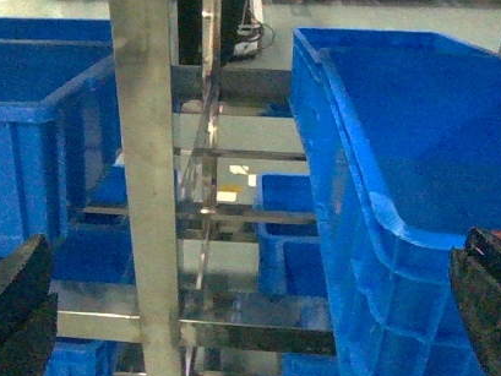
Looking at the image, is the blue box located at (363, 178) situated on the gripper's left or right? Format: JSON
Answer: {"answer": "right"}
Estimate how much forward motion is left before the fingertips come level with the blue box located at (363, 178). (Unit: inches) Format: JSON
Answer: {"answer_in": 8.1}
